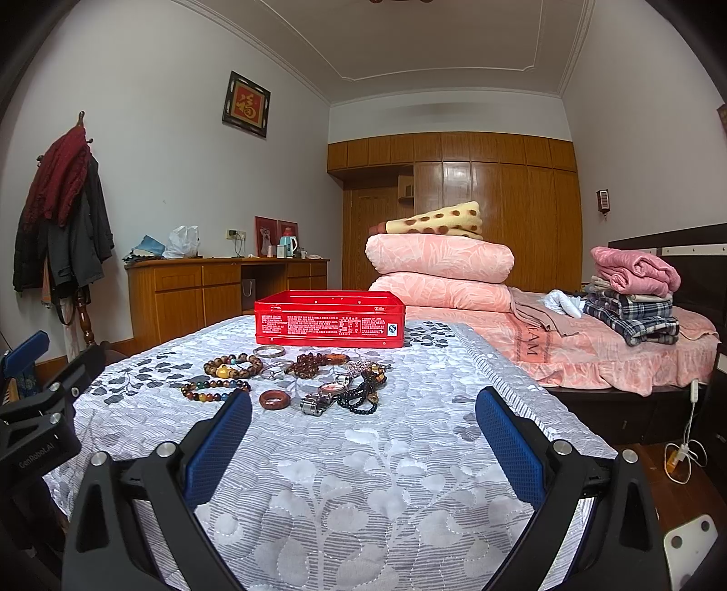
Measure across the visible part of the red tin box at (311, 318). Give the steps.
True size ~ 24.0 cm
Endpoints: (255, 317), (404, 320)
Apparent size = sqrt((404 - 255)**2 + (320 - 317)**2) = 149 px
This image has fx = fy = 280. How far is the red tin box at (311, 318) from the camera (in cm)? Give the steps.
Distance = focal length * true size / apparent size = 280 * 24.0 / 149 = 45.1 cm
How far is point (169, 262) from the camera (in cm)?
138.6
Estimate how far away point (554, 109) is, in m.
2.522
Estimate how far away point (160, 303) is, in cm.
135.9
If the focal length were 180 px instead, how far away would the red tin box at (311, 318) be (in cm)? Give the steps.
Distance = focal length * true size / apparent size = 180 * 24.0 / 149 = 29.0 cm
